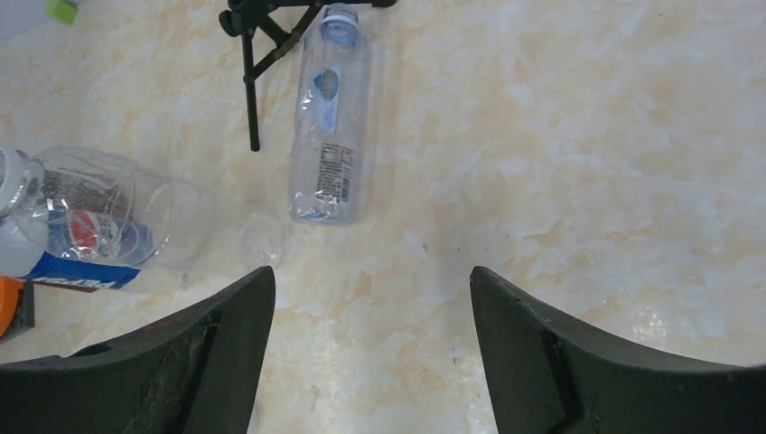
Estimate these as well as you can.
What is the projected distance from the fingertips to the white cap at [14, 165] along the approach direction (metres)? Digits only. 0.048
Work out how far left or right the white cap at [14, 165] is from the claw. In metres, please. left by 0.158
